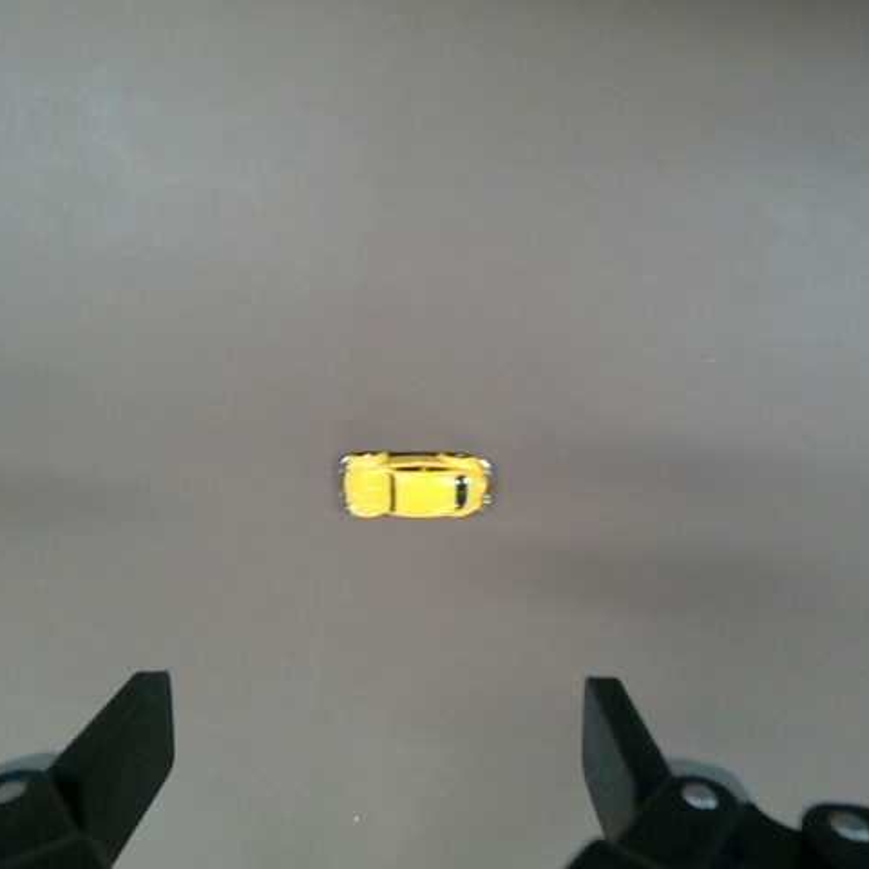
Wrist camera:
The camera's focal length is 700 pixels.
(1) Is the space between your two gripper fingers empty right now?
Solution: Yes, it's empty.
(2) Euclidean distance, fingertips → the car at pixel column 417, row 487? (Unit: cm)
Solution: 33.6
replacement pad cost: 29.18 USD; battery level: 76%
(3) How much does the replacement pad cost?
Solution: The replacement pad costs 29.18 USD.
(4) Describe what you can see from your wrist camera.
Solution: I'm looking down at a plain greyish surface with a small yellow toy car lying near the middle. My two black gripper fingers show at the bottom left and bottom right corners. The rest of the surface is clear apart from soft shadows and a few tiny specks.
